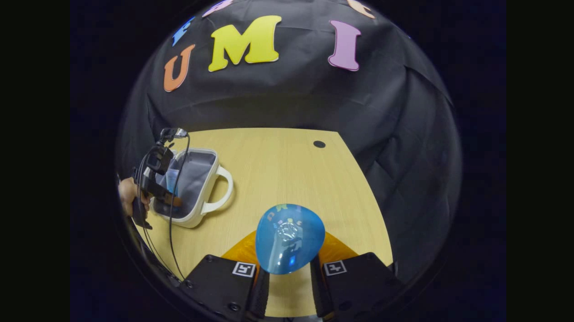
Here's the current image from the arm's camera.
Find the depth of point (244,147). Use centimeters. 57.9
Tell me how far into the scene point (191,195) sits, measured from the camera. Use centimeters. 35.1
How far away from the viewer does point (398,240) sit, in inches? 24.9
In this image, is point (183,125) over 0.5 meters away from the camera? Yes.
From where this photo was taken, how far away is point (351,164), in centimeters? 53.1
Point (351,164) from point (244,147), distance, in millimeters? 420
